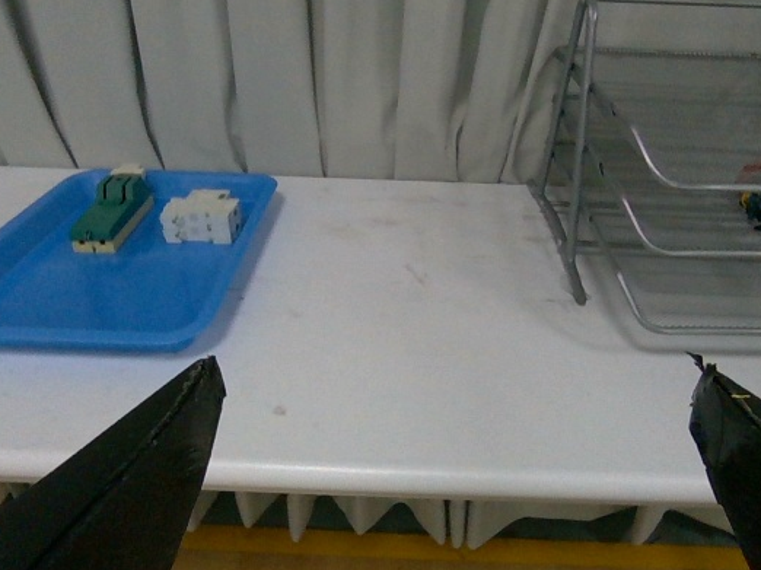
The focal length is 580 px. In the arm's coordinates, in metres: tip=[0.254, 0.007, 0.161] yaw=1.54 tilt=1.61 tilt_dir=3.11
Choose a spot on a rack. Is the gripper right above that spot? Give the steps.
Rack: at (646, 159)
Going straight down, the gripper lands: below the image
Gap right in the image ≈ 0.183 m
Gap up in the image ≈ 0.334 m
Image right, in the arm's axes = (cos(yaw), sin(yaw)) = (cos(1.54), sin(1.54)) = (0.031, 1.000)
Image up, in the arm's axes = (-sin(yaw), cos(yaw)) = (-1.000, 0.031)
Move = gap right · image right + gap up · image up = 0.183 · (0.031, 1.000) + 0.334 · (-1.000, 0.031) = (-0.328, 0.193) m
Target = tip + move = (0.254, 0.007) + (-0.328, 0.193) = (-0.074, 0.200) m
Distance to move = √((-0.328)² + 0.193²) = 0.381 m
Lined up (within 0.02 m)? 0.381 ≥ 0.02, so no
